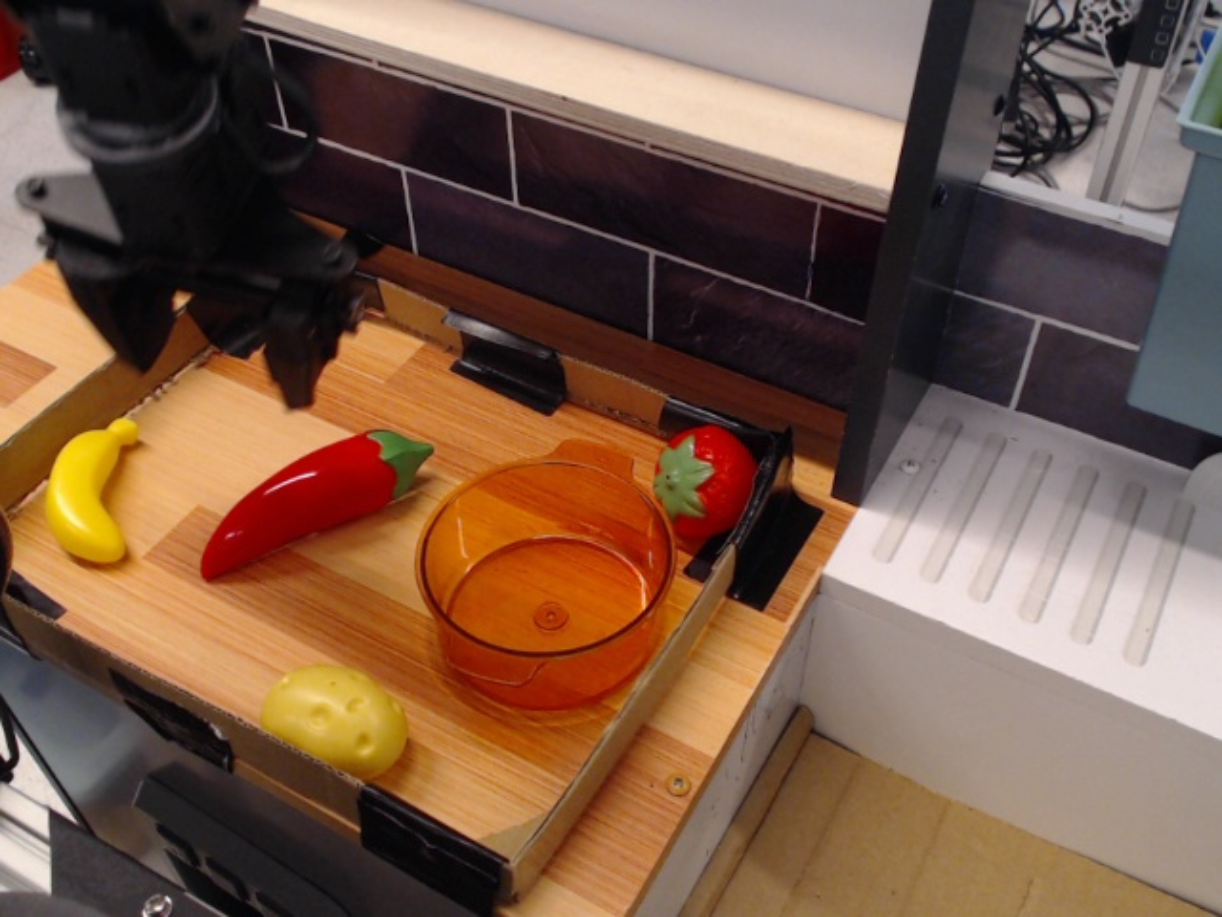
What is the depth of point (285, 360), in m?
0.360
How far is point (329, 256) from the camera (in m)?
0.335
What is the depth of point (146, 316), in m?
0.382
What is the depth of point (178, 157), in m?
0.297
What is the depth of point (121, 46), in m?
0.272
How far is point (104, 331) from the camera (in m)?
0.371
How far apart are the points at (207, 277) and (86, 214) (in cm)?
3.7
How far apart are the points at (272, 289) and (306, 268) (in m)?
0.024
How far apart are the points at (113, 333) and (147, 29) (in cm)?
12.5
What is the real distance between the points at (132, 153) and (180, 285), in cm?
7.1
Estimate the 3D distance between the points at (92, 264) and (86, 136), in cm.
6.8
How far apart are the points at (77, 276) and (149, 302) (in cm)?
3.6
